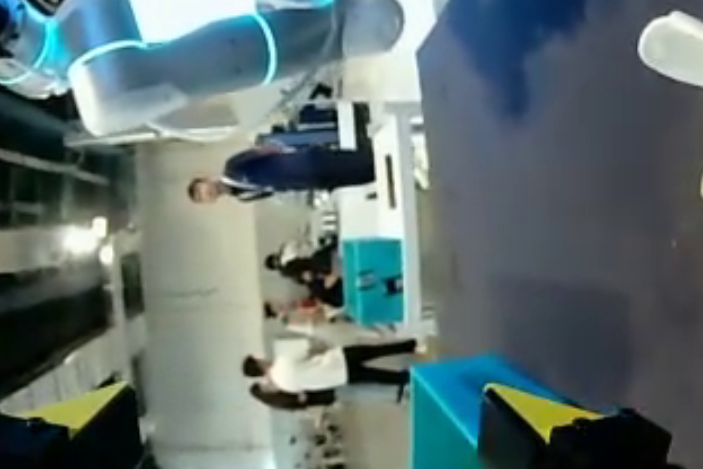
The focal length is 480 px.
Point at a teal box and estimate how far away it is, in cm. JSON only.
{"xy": [372, 262], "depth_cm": 158.7}
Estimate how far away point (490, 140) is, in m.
0.697
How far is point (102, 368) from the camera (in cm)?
675.3
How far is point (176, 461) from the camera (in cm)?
716.0
